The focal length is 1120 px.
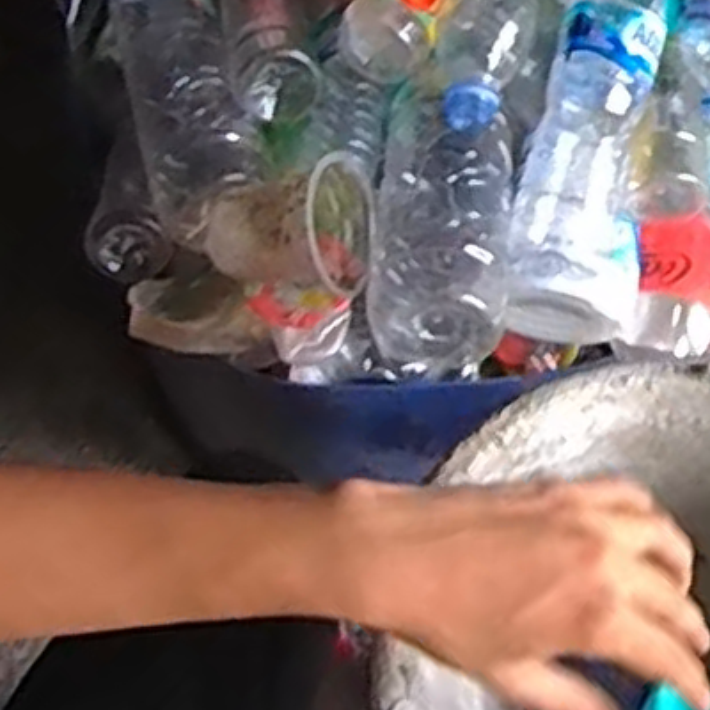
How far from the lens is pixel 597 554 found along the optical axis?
42.7cm

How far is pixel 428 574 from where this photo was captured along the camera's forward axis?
42.2 cm

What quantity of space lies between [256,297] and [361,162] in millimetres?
109

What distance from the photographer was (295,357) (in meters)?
0.767

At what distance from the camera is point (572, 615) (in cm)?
41.8

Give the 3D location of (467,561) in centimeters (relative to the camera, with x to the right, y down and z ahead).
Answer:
(4.3, 7.6, 42.5)

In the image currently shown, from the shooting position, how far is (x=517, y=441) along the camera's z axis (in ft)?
1.777

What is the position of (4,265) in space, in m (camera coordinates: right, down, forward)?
(-0.389, -0.103, 1.279)

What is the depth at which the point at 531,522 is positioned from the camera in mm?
436

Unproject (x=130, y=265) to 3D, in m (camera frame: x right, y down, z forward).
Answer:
(-0.153, -0.063, 0.777)

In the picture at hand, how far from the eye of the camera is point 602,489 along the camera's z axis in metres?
0.470

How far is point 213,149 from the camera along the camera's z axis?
742 millimetres

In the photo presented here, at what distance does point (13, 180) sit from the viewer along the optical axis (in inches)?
51.99
